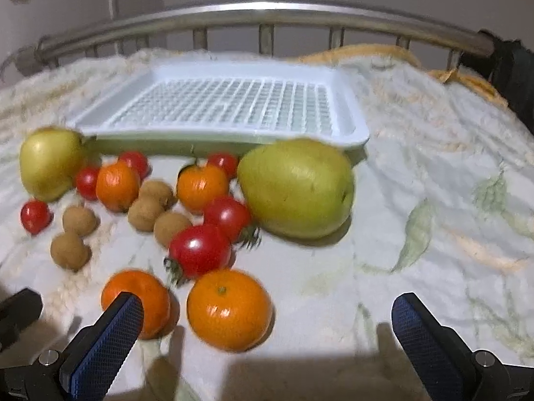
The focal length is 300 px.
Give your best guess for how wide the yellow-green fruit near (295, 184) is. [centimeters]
6.6
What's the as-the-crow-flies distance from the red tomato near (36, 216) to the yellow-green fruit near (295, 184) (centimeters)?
20.4
